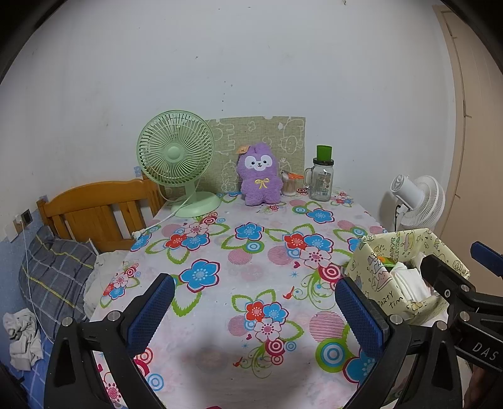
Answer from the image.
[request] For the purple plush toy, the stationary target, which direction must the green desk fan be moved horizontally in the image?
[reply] right
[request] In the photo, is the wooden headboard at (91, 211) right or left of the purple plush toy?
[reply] left
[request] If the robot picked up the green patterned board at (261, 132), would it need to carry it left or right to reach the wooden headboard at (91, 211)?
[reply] left
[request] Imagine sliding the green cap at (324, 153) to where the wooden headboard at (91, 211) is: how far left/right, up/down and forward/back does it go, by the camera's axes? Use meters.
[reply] left: 1.010, down: 0.174 and forward: 0.116
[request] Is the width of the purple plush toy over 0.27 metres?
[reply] no
